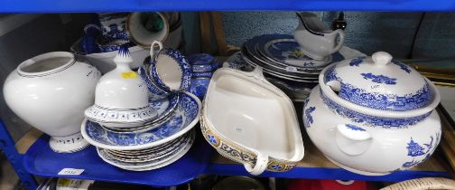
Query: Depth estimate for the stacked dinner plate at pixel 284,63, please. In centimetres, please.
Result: 101.2 centimetres
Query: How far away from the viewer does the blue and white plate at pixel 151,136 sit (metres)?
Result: 0.907 metres
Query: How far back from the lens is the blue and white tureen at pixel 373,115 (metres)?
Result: 0.791 metres
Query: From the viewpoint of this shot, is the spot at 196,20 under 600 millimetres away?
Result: no
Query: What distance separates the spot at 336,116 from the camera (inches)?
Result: 32.7 inches
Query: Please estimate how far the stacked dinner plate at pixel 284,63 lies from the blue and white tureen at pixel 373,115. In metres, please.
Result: 0.271 metres
